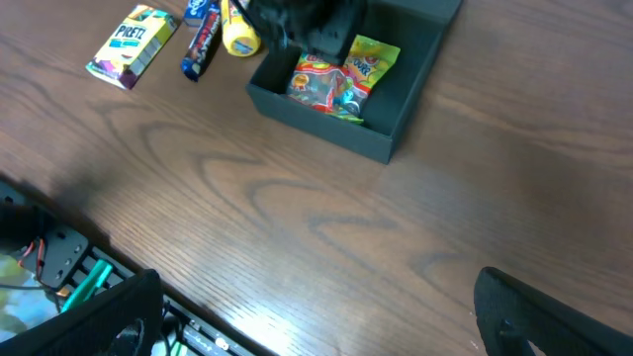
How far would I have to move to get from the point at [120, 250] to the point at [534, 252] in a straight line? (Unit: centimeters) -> Looks like 52.7cm.
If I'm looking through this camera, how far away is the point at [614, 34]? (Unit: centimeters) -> It's 45.5cm away.
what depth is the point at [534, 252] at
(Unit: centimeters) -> 37.1cm, roughly.
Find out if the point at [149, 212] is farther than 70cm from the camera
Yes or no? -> no
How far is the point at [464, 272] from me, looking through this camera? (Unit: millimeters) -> Depth: 374mm.
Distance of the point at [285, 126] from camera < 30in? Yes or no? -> yes
